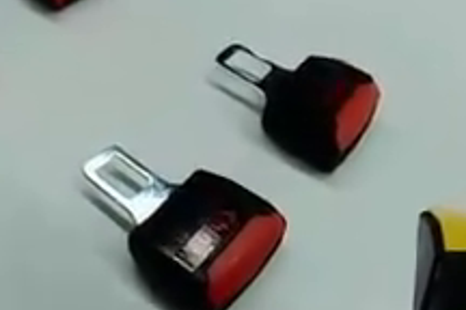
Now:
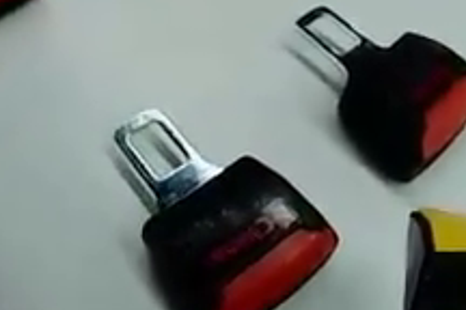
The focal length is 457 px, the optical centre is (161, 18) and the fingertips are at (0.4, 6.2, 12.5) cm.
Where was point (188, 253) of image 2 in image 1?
[168, 252]
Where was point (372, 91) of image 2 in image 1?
[288, 106]
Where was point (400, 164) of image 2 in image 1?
[322, 160]
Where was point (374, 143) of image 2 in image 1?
[297, 146]
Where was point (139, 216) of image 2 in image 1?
[115, 231]
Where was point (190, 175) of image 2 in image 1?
[155, 192]
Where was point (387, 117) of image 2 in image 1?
[307, 124]
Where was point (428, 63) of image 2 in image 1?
[331, 77]
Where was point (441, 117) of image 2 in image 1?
[348, 117]
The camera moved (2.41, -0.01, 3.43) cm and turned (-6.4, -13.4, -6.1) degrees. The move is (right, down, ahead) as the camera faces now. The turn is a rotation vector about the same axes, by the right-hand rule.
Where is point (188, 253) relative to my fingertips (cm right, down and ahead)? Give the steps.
In image 1: (168, 252)
Lens distortion: noticeable, but triangulation still works here
With the camera's turn undone = (168, 252) rotated by (6.4, 13.4, 6.1) degrees = (252, 201)
Disparity in x = 252 - 188 = 64 px
Pixels from centre = 252 - 161 = 91 px
Depth = (focal length * move right - pixels from centre * move ahead) / disparity = (457 * 2.41 - 91 * 3.43) / 64 = (1101.37 - 312.13) / 64 = 789.24 / 64 = 12.3 cm
Right of the camera ~ 0.8 cm
Down from the camera ~ 7.0 cm
Offset = (right, down, depth) - fingertips = (0.8, 7.0, 12.3) - (0.4, 6.2, 12.5) = (0.4, 0.8, -0.2) cm
Would closing now pinch that exact spot? yes
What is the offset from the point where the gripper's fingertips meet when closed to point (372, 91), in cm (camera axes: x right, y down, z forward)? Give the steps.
In image 1: (288, 106)
Lens distortion: too large to triangulate
Depth ~ 15.9 cm
Right of the camera ~ 8.0 cm
Down from the camera ~ 2.8 cm
Offset = (right, down, depth) - fingertips = (8.0, 2.8, 15.9) - (0.4, 6.2, 12.5) = (7.6, -3.4, 3.4) cm
Would closing now pinch that exact spot? no
